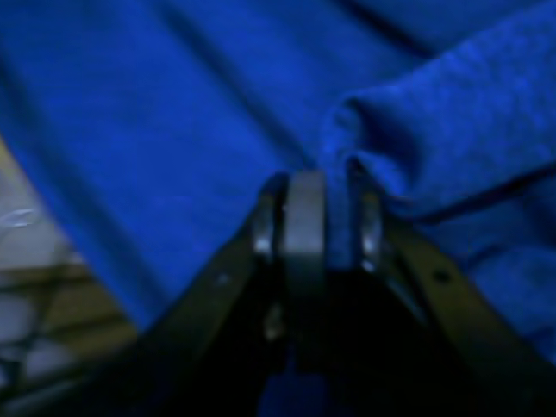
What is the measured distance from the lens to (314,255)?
0.094m

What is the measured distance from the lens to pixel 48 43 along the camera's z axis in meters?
0.193

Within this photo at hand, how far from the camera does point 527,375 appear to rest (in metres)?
0.055

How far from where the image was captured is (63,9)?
0.194 m
